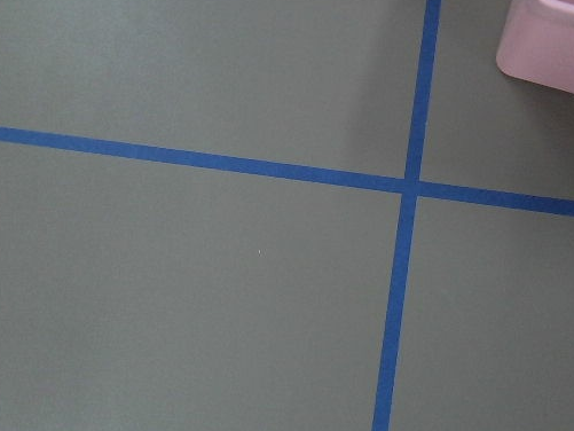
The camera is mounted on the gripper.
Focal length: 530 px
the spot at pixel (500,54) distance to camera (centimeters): 32.8
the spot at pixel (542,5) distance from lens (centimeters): 24.6
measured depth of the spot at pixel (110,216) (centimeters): 36.3
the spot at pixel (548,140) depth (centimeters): 33.3
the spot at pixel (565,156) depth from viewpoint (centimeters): 33.1
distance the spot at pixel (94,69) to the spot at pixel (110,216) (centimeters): 10.5
